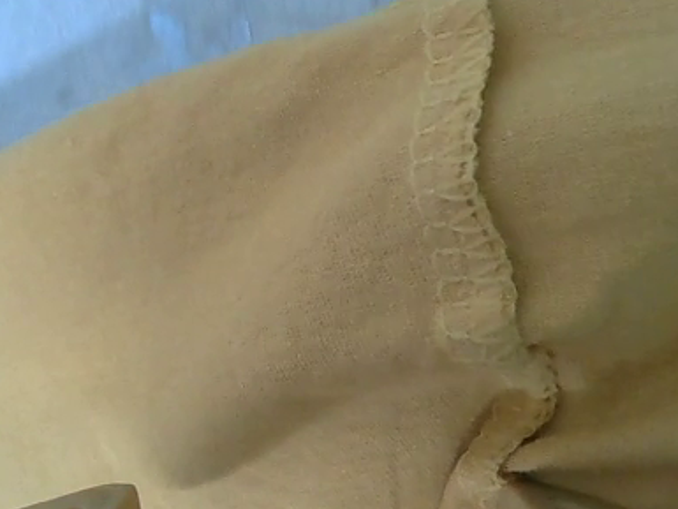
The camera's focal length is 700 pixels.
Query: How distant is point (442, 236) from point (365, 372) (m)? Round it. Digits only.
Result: 0.02
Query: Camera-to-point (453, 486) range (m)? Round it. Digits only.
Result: 0.09
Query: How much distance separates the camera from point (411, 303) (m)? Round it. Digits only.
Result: 0.09
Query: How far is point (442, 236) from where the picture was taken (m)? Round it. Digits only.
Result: 0.08
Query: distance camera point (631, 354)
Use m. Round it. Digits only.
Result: 0.08
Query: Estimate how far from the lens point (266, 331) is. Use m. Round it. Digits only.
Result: 0.10
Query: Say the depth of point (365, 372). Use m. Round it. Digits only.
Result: 0.09
